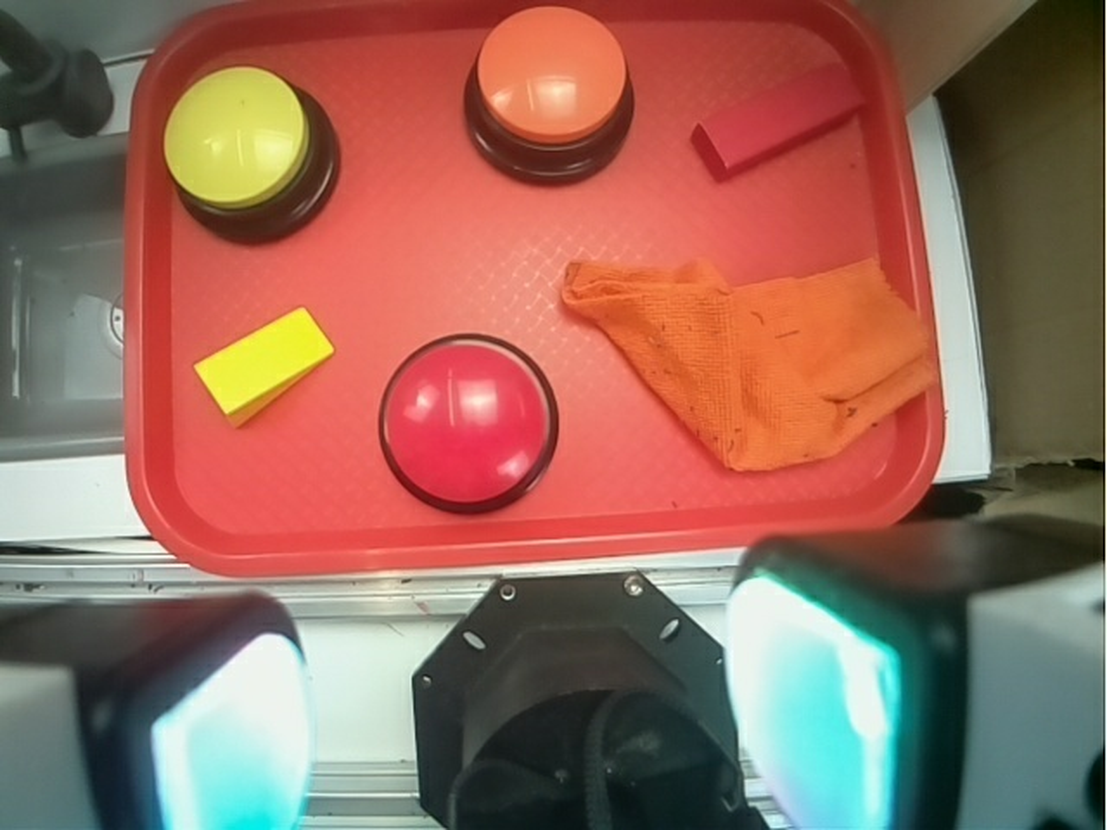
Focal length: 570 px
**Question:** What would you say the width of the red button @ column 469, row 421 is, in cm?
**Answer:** 8.3 cm

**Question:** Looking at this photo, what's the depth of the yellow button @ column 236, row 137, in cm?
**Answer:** 26.6 cm

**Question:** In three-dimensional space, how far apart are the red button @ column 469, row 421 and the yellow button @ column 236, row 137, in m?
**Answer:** 0.179 m

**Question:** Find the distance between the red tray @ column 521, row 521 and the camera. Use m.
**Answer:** 0.294 m

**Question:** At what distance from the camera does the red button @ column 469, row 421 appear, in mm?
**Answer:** 263 mm

